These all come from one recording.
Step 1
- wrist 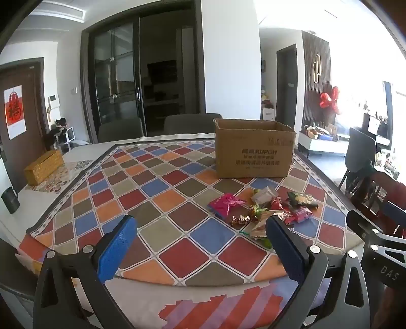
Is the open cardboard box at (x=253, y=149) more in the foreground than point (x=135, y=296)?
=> No.
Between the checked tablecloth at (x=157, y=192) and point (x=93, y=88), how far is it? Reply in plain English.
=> The vector from point (x=93, y=88) to the checked tablecloth at (x=157, y=192) has a length of 196.8 cm.
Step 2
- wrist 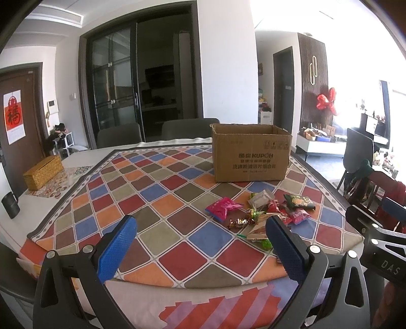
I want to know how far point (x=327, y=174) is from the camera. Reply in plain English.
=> Seen from the camera, point (x=327, y=174) lies at a depth of 178.2 cm.
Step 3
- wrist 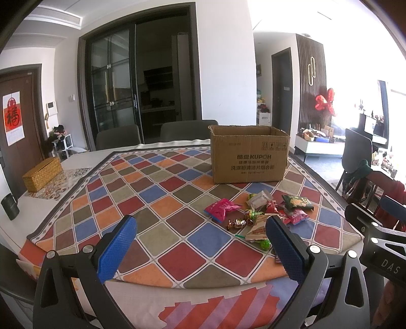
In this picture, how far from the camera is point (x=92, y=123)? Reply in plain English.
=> The z-distance from the camera to point (x=92, y=123) is 163.3 cm.
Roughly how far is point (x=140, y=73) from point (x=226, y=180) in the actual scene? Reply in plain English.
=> The actual distance between point (x=140, y=73) and point (x=226, y=180) is close to 372.7 cm.
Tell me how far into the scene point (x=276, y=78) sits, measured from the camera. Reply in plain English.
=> The z-distance from the camera to point (x=276, y=78) is 281.6 cm.
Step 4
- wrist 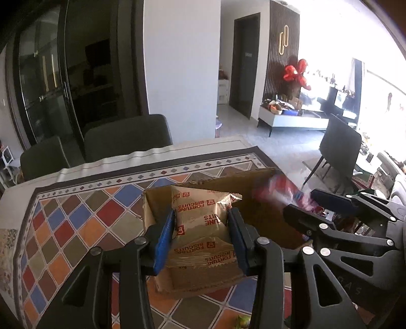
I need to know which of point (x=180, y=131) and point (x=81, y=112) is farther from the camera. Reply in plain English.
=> Comparing point (x=180, y=131) with point (x=81, y=112), the object at greater depth is point (x=81, y=112).
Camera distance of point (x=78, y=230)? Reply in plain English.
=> Relative to the camera, point (x=78, y=230) sits at a depth of 29.1 cm.
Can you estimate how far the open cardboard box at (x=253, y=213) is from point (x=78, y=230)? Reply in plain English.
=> Point (x=78, y=230) and the open cardboard box at (x=253, y=213) sit about 43.3 cm from each other.
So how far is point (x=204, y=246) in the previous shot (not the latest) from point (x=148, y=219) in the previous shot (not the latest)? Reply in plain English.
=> The estimated distance from point (x=148, y=219) in the previous shot (not the latest) to point (x=204, y=246) in the previous shot (not the latest) is 15.0 cm.
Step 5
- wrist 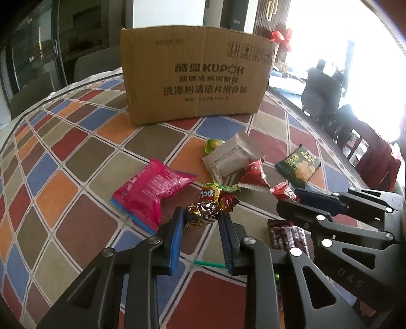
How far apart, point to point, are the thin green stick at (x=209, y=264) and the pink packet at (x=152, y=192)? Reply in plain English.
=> The real-world distance between the thin green stick at (x=209, y=264) and the pink packet at (x=152, y=192) is approximately 7.8 cm.
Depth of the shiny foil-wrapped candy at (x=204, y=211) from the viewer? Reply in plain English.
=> The depth of the shiny foil-wrapped candy at (x=204, y=211) is 11.4 cm.
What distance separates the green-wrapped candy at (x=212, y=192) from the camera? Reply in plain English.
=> The z-distance from the camera to the green-wrapped candy at (x=212, y=192) is 13.6 cm.
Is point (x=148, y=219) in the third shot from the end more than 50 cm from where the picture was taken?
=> No.
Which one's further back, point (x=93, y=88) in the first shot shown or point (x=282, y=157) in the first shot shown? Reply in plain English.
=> Of point (x=93, y=88) in the first shot shown and point (x=282, y=157) in the first shot shown, the one sitting further away is point (x=93, y=88) in the first shot shown.
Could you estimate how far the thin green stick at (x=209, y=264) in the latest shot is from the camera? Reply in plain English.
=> From where the picture was taken, the thin green stick at (x=209, y=264) in the latest shot is about 11.5 cm away.
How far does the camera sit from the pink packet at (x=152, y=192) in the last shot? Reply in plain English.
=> The range from the camera to the pink packet at (x=152, y=192) in the last shot is 12.7 cm.
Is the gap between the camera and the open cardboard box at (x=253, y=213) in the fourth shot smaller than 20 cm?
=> No.
